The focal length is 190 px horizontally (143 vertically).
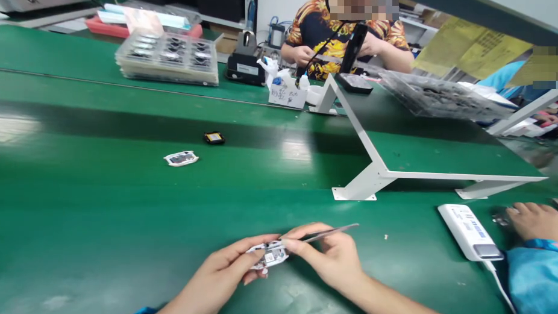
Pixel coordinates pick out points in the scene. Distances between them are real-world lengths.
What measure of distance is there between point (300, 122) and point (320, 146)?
0.440 feet

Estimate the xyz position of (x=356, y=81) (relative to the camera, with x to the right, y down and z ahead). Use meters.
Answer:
(0.199, -0.253, 0.490)

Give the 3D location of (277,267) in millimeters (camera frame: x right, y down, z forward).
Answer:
(-3, 215, 263)

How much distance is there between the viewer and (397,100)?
505 millimetres

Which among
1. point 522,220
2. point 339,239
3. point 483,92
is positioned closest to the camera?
point 339,239

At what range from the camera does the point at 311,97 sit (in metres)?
0.659

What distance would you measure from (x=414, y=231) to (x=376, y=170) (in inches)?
8.17

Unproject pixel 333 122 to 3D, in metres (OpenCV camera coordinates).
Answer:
(0.182, -0.152, 0.629)

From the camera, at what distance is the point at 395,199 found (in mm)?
385

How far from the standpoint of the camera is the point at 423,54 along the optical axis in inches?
19.09

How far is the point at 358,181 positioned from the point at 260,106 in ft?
1.427

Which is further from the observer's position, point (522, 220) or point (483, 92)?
point (483, 92)

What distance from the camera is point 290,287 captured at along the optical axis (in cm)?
24.6

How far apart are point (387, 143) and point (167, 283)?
1.370 feet

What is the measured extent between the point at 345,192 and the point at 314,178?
0.269 feet

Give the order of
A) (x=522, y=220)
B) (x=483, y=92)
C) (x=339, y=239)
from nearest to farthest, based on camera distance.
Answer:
(x=339, y=239) < (x=522, y=220) < (x=483, y=92)

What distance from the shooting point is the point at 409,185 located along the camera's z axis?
0.418 meters

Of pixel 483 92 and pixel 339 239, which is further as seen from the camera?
pixel 483 92

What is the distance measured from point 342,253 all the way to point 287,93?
572mm

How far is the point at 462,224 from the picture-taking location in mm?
319

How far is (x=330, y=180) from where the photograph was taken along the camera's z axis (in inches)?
16.44

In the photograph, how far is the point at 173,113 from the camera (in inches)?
21.16
